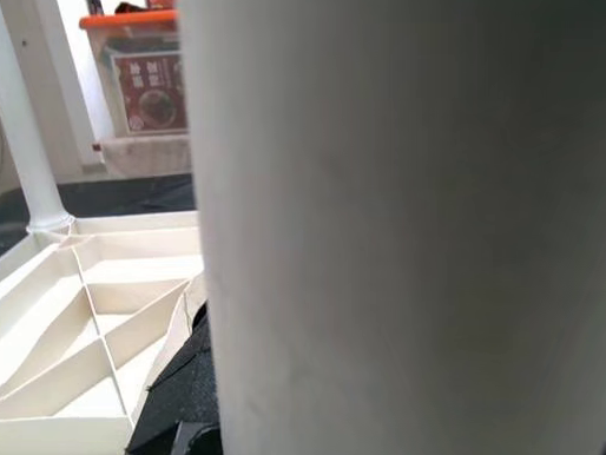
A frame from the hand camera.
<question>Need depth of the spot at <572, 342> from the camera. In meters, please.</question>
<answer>About 0.049 meters.</answer>
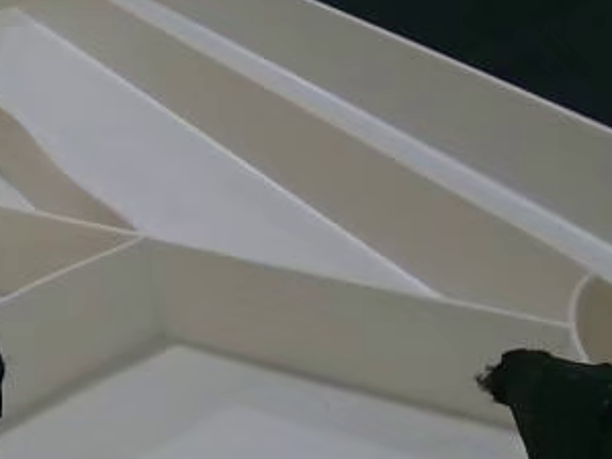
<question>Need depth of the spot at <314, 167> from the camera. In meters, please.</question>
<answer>About 0.268 meters.</answer>
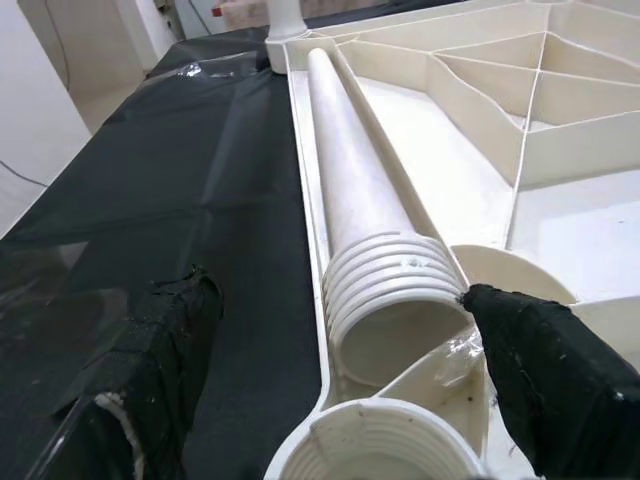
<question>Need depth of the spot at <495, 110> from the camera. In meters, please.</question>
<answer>About 0.253 meters.</answer>
